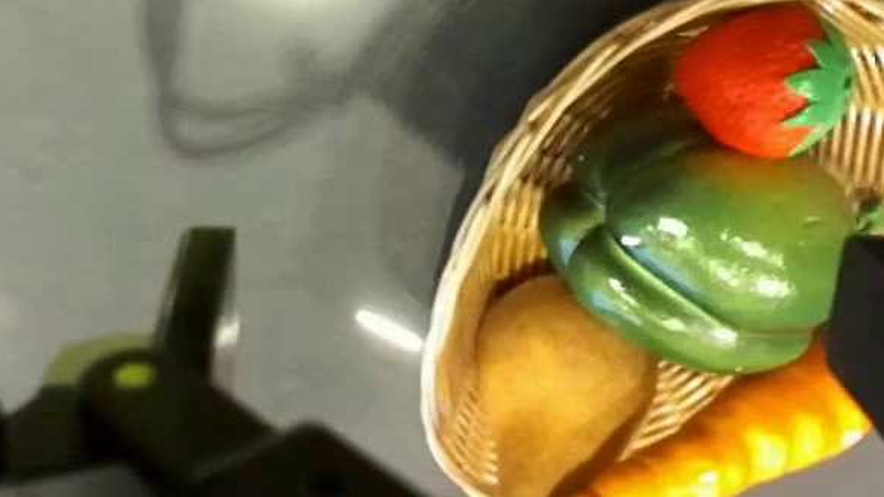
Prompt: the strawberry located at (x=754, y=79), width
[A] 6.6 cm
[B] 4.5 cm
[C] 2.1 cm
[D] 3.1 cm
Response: [B]

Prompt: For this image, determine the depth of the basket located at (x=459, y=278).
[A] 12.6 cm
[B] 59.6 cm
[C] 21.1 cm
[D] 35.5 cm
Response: [D]

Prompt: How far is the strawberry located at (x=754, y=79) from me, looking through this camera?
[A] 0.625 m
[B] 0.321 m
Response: [B]

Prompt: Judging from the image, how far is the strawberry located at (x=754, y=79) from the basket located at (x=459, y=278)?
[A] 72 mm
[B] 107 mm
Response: [B]

